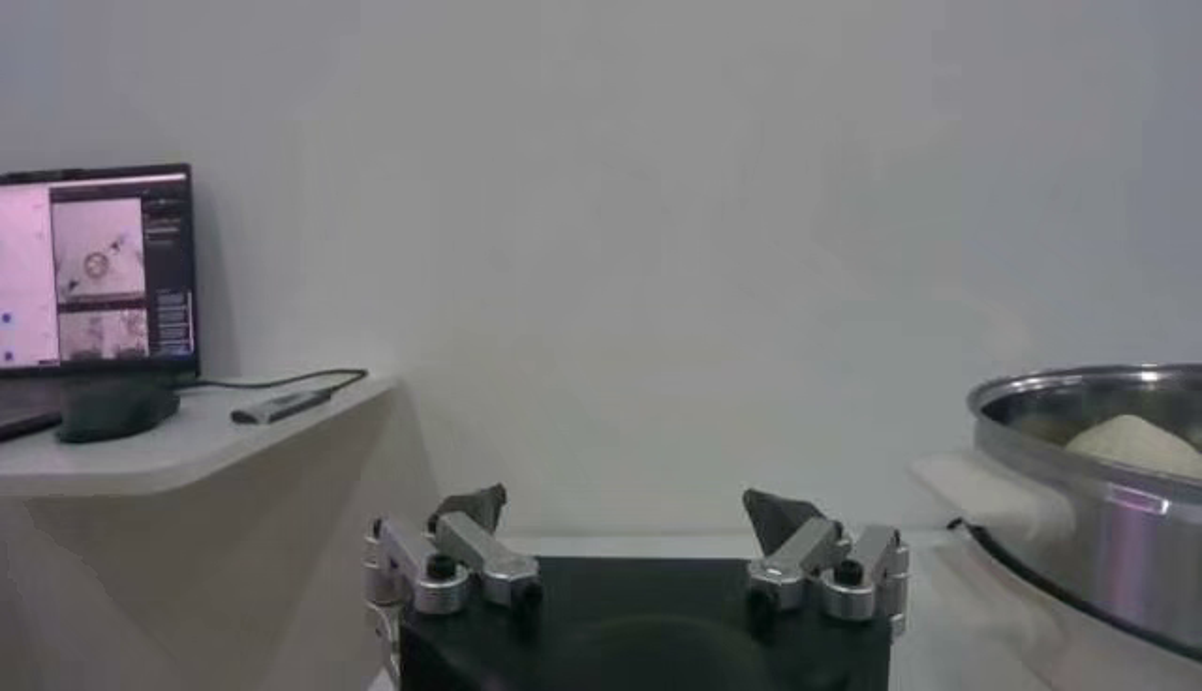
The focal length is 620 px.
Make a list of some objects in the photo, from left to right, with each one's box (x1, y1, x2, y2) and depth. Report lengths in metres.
black laptop: [0, 165, 199, 439], 0.725 m
black computer mouse: [56, 381, 180, 443], 0.485 m
silver steamer pot: [965, 364, 1202, 659], 0.263 m

